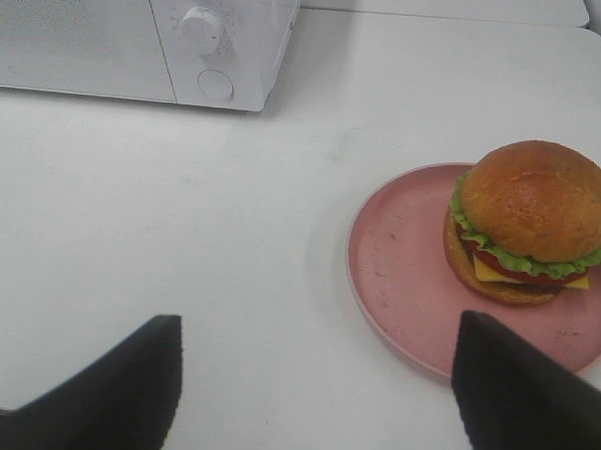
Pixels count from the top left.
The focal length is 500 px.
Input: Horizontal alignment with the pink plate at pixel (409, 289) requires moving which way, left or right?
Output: Right
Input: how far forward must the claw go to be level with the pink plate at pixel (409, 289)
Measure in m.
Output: Approximately 0.253 meters
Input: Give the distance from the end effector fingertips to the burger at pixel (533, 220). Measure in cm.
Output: Approximately 26.4 centimeters
